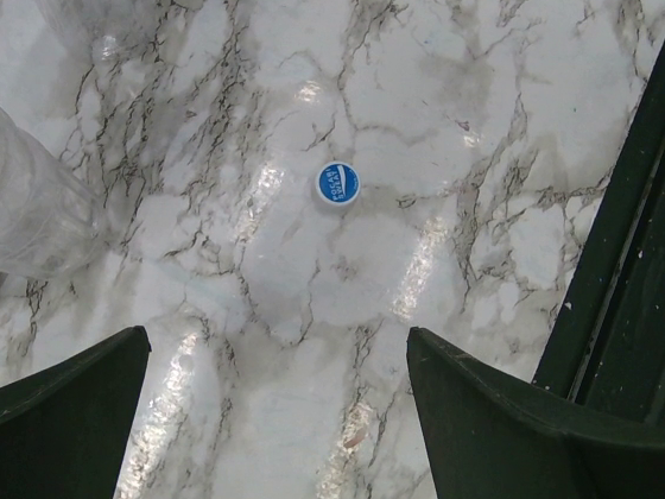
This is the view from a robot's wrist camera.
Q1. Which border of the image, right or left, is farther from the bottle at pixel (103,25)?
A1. Right.

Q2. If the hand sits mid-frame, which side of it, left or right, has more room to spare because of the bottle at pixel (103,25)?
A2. Right.

